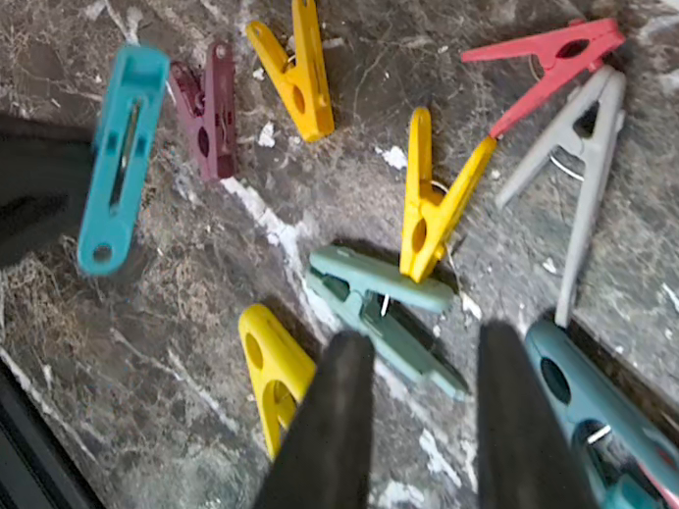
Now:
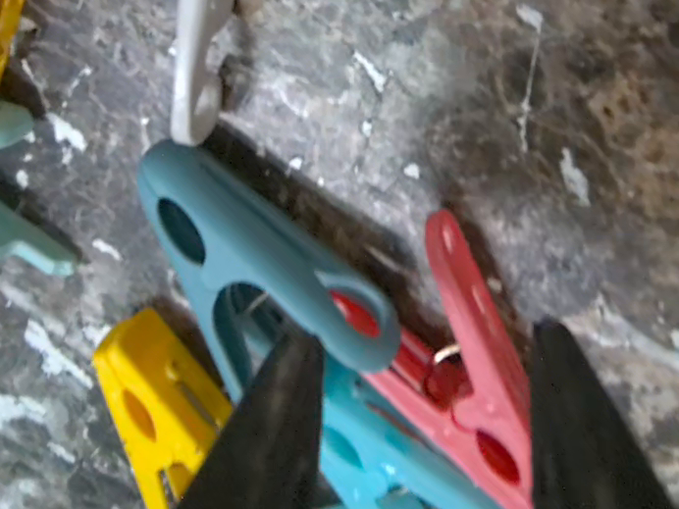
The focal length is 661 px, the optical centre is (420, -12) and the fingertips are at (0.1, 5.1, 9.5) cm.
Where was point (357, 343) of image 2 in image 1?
[666, 477]
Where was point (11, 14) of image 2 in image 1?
[452, 229]
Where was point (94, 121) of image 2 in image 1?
[489, 301]
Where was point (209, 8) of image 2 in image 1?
[584, 246]
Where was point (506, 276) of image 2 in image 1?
out of view
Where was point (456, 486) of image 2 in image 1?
out of view
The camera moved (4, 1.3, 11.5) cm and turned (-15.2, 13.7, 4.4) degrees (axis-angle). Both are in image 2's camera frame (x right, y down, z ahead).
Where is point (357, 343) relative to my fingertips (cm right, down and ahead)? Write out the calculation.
Same point in image 1: (666, 477)
Lens distortion: small
Corrected for the turn = (666, 477) rotated by (15.2, -13.7, -4.4) degrees = (501, 217)
Shift in x = 501 − 357 = 144 px
Pixels from centre = 501 − 420 = 81 px
Depth = (focal length × move right − pixels from centre × move ahead) / shift = (661 × 4 − 81 × 11.5) / 144 = (2644 − 931.5) / 144 = 1712.5 / 144 = 11.9 cm
Right of the camera ≈ -1.1 cm
Down from the camera ≈ 6.0 cm
Offset = (right, down, depth) − fingertips = (-1.1, 6.0, 11.9) − (0.1, 5.1, 9.5) = (-1.2, 0.9, 2.4) cm
Between the fingers? no
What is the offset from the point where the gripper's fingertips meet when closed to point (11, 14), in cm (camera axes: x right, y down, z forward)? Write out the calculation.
Same point in image 1: (452, 229)
Lens distortion: small
Corrected for the turn = (452, 229) rotated by (15.2, -13.7, -4.4) degrees = (306, 48)
Shift in x = 306 − 11 = 295 px
Pixels from centre = 306 − 420 = -114 px
Depth = (focal length × move right − pixels from centre × move ahead) / shift = (661 × 4 − (-114) × 11.5) / 295 = (2644 − (-1311)) / 295 = 3955 / 295 = 13.4 cm
Right of the camera = (x − centre x) × depth / focal length = (11 − 420) × 13.4 / 661 = -8.3 cm
Down from the camera = (y − centre y) × depth / focal length = (14 − (-12)) × 13.4 / 661 = 0.5 cm
Offset = (right, down, depth) − fingertips = (-8.3, 0.5, 13.4) − (0.1, 5.1, 9.5) = (-8.4, -4.6, 3.9) cm
Between the fingers? no
